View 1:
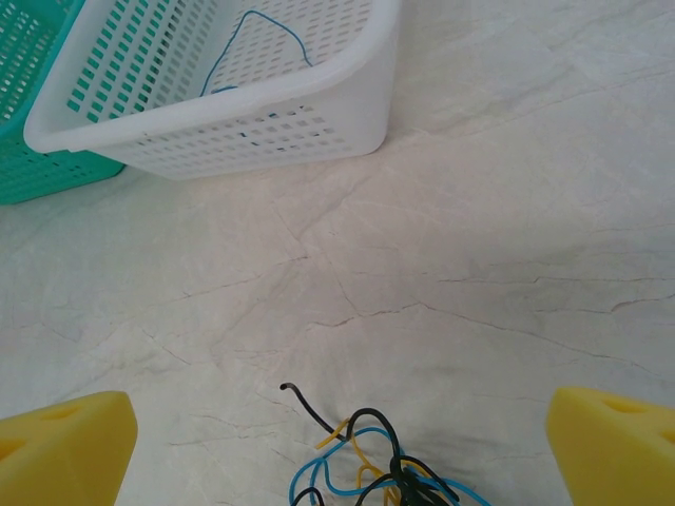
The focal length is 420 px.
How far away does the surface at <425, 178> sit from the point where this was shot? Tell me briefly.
About 260 mm.
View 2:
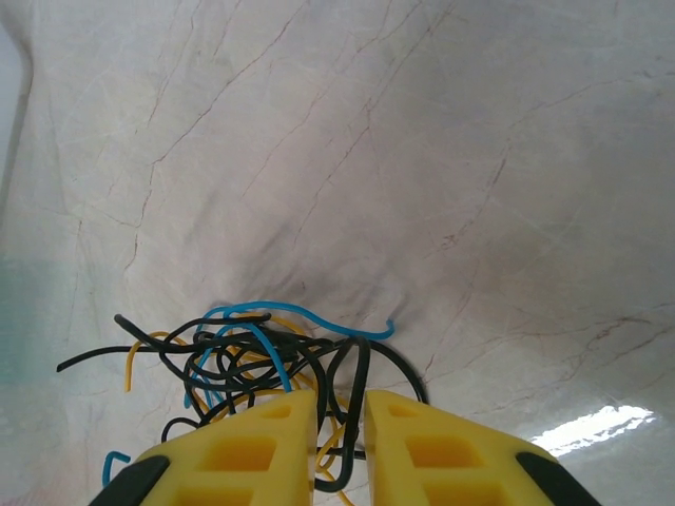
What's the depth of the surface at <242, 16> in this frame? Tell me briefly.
Depth: 135 mm.
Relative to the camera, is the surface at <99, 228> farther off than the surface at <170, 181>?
Yes.
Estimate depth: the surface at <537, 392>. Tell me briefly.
Its depth is about 106 mm.
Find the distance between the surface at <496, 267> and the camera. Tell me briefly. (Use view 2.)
Looks like 106 mm.
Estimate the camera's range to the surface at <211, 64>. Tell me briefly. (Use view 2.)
148 mm or so.
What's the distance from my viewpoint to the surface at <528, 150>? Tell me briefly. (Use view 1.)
Around 239 mm.
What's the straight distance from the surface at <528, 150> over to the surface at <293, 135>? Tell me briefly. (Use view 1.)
138 mm
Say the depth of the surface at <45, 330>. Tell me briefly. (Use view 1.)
About 352 mm.
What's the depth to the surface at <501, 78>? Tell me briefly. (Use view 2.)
96 mm from the camera.
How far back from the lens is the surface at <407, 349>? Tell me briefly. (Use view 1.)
It's roughly 221 mm from the lens.
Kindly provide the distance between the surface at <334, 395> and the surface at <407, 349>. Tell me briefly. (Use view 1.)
I'd say 48 mm.
